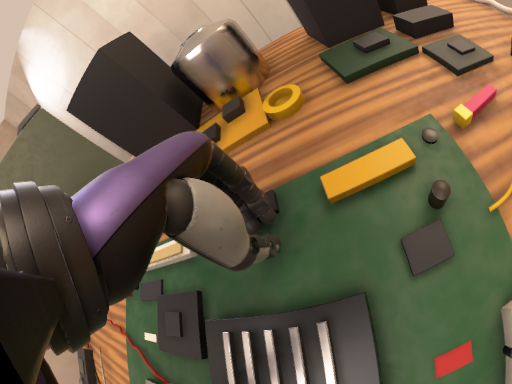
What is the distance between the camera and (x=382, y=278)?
0.642 ft

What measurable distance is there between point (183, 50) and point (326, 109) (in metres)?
0.434

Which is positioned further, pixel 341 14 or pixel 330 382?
pixel 341 14

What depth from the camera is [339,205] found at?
271mm

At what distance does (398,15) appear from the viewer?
1.013ft

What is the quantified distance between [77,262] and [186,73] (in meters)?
0.584

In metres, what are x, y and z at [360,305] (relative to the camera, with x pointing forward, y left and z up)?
(0.175, -0.112, -0.121)

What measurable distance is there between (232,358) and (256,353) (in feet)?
0.119

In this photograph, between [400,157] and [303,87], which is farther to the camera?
[303,87]

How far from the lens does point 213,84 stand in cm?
52.4

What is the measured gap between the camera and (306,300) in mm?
237

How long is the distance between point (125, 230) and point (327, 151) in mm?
328

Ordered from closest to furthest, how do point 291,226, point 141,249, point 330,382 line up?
point 141,249, point 330,382, point 291,226

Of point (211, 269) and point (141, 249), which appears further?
point (211, 269)

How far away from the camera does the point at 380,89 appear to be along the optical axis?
0.321 metres

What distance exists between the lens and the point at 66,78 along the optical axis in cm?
119.2

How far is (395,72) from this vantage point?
31.3 centimetres

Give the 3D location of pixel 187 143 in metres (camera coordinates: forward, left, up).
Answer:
(0.160, 0.057, 0.040)

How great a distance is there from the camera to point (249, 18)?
48.42 inches

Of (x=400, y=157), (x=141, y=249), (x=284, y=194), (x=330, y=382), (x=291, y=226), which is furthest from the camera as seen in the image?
(x=284, y=194)

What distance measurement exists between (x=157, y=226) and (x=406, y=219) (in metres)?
0.265

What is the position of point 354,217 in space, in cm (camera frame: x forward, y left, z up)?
(25.1, -13.2, -3.4)

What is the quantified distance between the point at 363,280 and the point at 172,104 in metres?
0.669
